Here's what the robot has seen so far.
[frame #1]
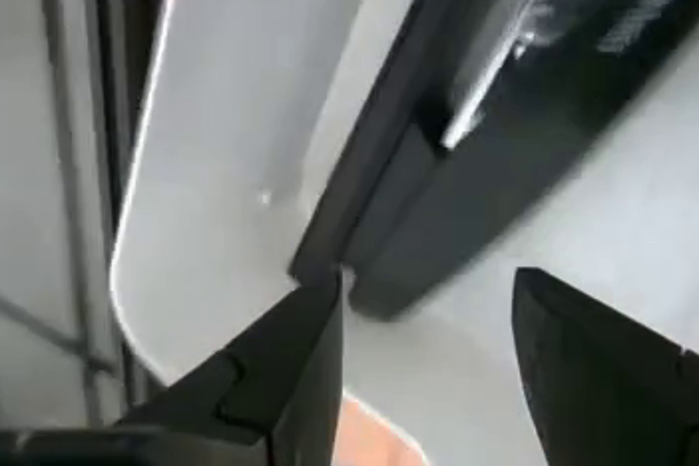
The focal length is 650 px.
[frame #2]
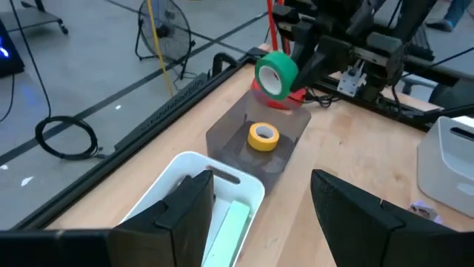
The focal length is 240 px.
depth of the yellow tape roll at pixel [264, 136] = 19.6 in.
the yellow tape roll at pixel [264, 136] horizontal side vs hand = Right.
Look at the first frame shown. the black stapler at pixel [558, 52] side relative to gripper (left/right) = Right.
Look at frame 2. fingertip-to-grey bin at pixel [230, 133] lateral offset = Left 1.1 in.
